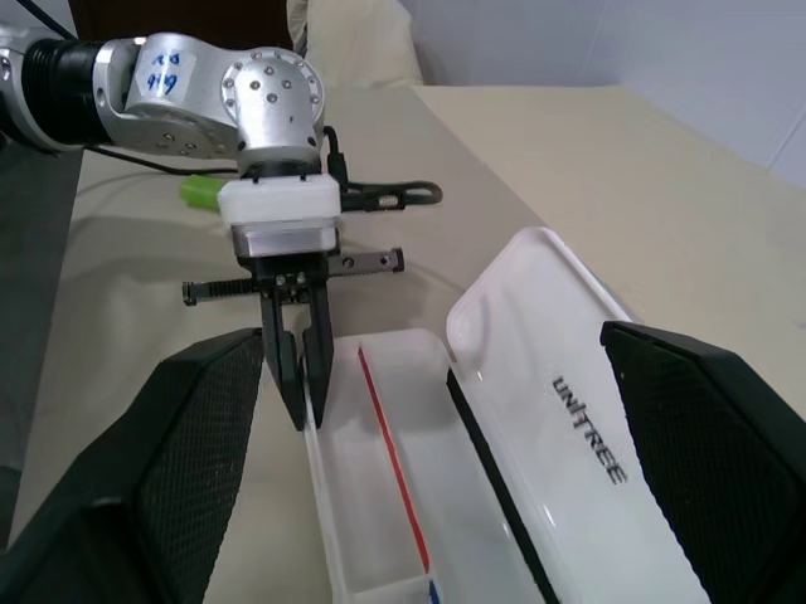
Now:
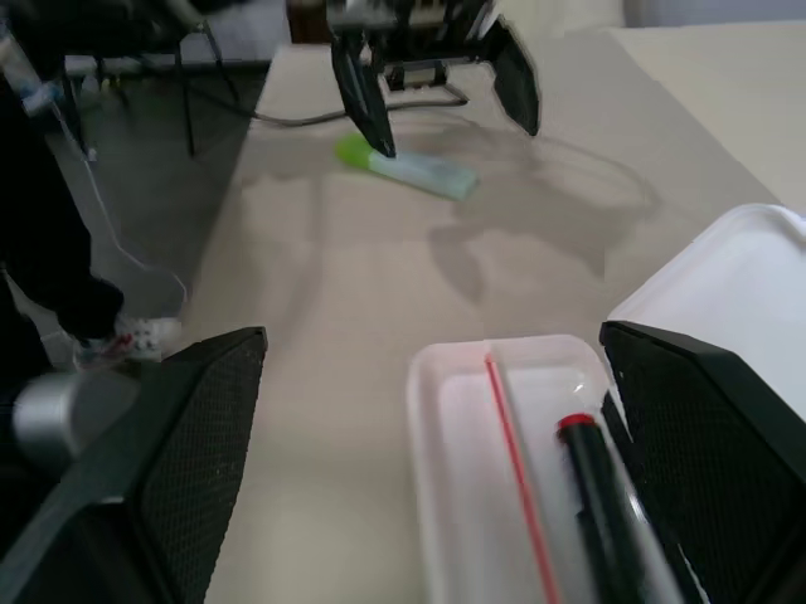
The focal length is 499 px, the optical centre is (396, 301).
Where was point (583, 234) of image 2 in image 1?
[409, 254]
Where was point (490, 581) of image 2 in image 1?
[373, 528]
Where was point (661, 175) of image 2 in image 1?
[462, 205]
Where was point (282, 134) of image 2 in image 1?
[119, 173]
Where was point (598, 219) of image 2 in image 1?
[419, 241]
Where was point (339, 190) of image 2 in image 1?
[189, 227]
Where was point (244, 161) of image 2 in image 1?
[81, 201]
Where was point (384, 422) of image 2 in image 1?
[266, 423]
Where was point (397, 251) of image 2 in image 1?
hidden
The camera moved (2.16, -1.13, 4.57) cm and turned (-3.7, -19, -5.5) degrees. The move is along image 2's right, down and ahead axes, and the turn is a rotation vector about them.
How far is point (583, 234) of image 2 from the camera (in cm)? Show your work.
Match in image 1: (409, 254)
Lens distortion: small
Without the rotation = (409, 254) rotated by (3.7, 19, 5.5) degrees = (590, 227)
Parallax in x = 590 - 583 = 7 px, too small to triangulate
Estimated depth ~ 32.2 cm
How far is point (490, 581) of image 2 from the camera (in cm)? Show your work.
Match in image 1: (373, 528)
Lens distortion: small
Without the rotation = (373, 528) rotated by (3.7, 19, 5.5) degrees = (520, 502)
Parallax in y = 502 - 581 = -79 px
Pixels from centre = 502 - 301 = 201 px
Depth = (focal length * move down - pixels from centre * move ahead) / parallax = (499 * (-1.13) - 201 * 4.57) / (-79) = (-563.87 - 918.57) / (-79) = -1482.44 / (-79) = 18.8 cm
